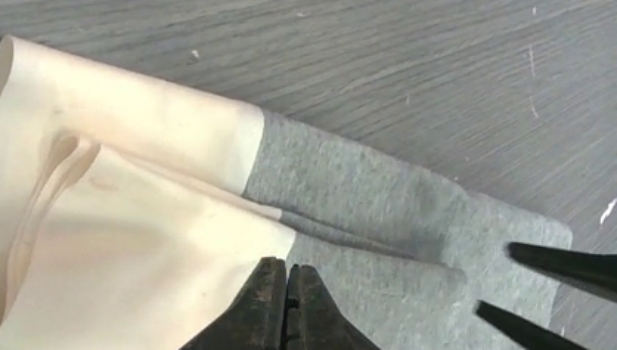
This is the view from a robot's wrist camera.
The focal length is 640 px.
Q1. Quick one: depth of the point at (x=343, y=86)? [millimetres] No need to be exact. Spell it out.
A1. two hundred thirty millimetres

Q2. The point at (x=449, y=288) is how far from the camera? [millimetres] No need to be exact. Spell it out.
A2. two hundred seventy-four millimetres

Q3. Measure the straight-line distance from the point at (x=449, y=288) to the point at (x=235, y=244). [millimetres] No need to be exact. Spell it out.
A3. one hundred twenty-three millimetres

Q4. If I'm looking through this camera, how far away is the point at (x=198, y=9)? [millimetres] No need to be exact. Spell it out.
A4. one hundred eighty-four millimetres

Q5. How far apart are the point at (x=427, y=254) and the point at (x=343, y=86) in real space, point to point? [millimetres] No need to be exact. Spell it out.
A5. eighty-three millimetres

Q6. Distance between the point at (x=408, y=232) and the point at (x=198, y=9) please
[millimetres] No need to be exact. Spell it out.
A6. one hundred twenty-three millimetres

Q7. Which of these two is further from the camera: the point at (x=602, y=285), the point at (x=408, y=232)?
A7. the point at (x=408, y=232)

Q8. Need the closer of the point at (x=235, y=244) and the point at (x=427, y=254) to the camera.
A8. the point at (x=235, y=244)

